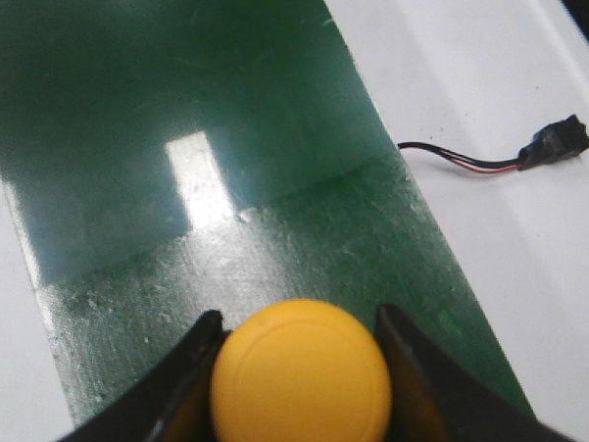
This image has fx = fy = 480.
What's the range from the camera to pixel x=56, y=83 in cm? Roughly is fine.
19
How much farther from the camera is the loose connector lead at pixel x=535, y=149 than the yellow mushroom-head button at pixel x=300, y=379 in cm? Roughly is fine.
17
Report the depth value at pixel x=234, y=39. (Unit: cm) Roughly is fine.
20
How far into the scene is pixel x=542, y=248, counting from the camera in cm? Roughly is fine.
26
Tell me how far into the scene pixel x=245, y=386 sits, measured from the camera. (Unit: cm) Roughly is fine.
9
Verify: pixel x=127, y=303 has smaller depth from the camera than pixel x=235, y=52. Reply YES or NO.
YES
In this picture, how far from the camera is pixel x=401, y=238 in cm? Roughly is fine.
18
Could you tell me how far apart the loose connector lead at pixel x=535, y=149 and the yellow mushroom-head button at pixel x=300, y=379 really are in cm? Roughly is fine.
23
